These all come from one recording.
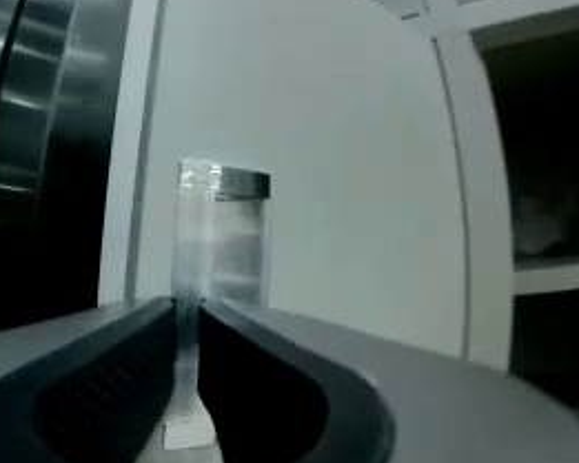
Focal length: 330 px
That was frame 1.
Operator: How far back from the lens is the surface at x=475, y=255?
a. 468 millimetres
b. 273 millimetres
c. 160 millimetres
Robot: b.
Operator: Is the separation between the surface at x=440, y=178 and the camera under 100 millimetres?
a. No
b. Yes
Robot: a.
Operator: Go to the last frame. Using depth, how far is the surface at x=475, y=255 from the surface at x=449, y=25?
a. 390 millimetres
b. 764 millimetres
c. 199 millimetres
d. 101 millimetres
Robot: c.
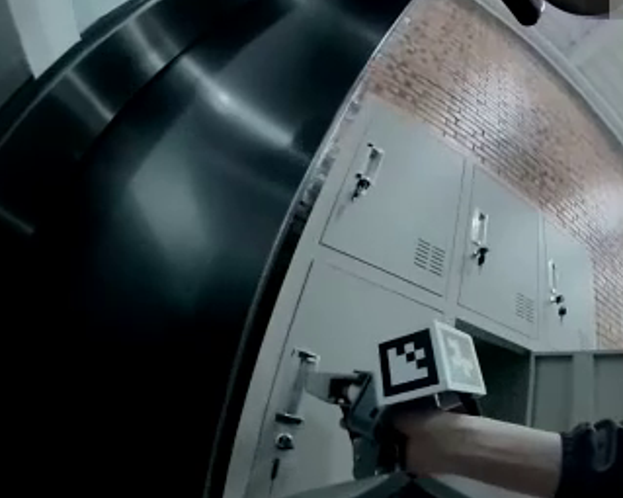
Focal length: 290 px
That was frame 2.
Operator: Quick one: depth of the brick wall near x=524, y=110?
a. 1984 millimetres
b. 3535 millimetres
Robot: a.
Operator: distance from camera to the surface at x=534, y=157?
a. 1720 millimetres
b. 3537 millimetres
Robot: a.
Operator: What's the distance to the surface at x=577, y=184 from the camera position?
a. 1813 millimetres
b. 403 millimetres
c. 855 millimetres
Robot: a.
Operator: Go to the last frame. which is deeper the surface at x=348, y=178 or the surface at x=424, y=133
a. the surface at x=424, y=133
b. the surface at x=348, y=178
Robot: a.
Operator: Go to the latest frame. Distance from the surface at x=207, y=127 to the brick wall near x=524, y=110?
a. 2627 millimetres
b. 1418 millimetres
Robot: a.
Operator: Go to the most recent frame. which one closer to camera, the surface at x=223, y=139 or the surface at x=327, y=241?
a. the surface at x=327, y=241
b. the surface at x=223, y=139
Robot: b.
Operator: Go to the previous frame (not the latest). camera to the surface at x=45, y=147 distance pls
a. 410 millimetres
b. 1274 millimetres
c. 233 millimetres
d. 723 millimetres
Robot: c.
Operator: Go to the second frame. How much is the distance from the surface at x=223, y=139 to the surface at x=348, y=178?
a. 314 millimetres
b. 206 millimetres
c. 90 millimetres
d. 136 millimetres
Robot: a.
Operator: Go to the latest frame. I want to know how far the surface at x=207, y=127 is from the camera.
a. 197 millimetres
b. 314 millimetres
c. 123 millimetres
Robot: b.
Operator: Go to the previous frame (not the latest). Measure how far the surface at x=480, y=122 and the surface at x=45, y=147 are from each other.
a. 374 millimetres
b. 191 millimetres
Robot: a.
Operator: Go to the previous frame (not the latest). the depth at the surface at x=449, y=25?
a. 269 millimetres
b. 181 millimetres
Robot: a.
